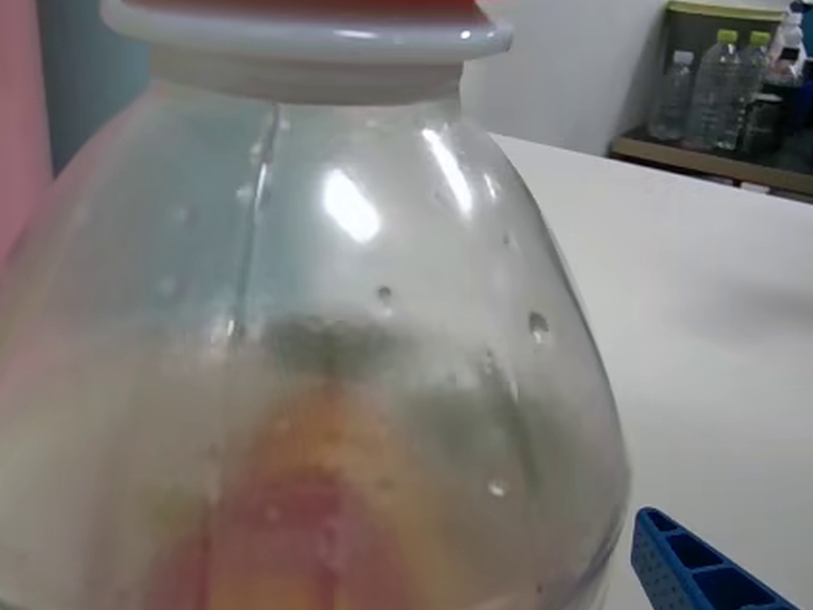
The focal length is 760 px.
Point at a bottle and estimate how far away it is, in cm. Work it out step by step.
Position in the image: (670, 117)
Edges: (664, 138), (681, 51)
Size in the image = sqrt((681 - 664)**2 + (138 - 51)**2) = 89 px
Actual size ~ 15.5 cm
Distance from the camera = focal length * actual size / size in the image = 760 * 15.5 / 89 = 132.4 cm
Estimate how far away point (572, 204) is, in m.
0.63
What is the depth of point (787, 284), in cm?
50.7
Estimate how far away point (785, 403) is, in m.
0.37
